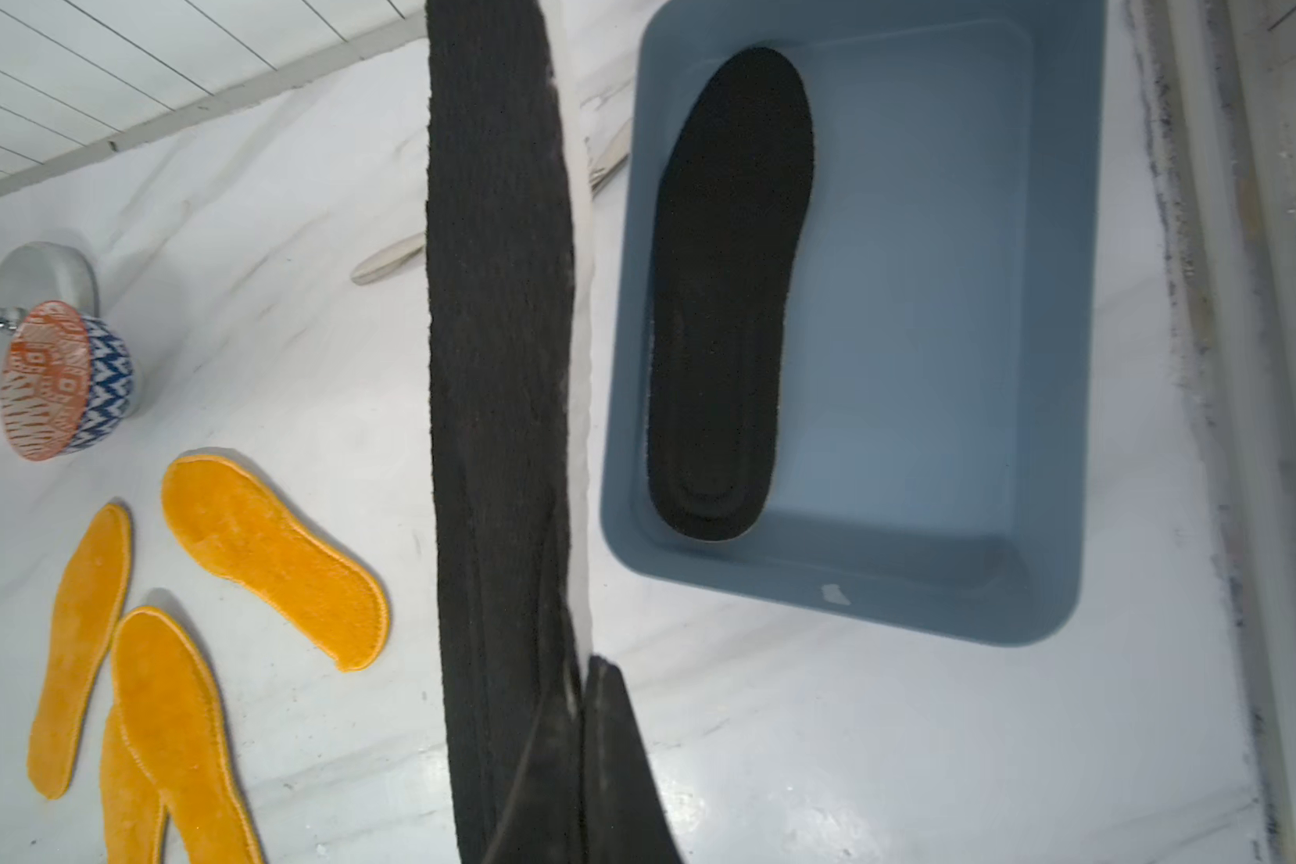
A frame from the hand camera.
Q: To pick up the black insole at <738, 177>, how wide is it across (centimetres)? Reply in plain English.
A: The estimated width of the black insole at <738, 177> is 6.9 centimetres.
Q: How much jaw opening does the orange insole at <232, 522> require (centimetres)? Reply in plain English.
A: The orange insole at <232, 522> measures 6.2 centimetres across.
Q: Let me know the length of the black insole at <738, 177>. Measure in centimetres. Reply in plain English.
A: The span of the black insole at <738, 177> along its longest direction is 24.3 centimetres.
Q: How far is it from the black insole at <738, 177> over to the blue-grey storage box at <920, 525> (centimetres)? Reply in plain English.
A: The 3D distance between the black insole at <738, 177> and the blue-grey storage box at <920, 525> comes to 18.3 centimetres.
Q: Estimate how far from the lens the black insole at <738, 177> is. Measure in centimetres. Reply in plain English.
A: The black insole at <738, 177> has a depth from the camera of 27.6 centimetres.
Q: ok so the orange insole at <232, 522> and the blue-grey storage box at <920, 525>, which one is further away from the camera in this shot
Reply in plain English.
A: Of the two, the orange insole at <232, 522> and the blue-grey storage box at <920, 525>, the farther is the orange insole.
